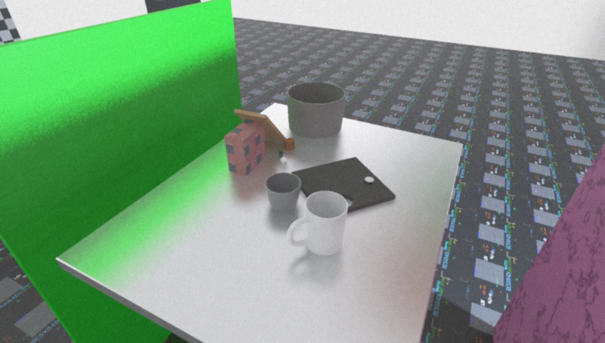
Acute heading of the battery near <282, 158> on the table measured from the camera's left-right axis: 75 deg
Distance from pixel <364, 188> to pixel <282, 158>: 21.2 centimeters
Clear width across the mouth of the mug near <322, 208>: 6.9 centimeters
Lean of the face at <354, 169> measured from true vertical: 90 deg
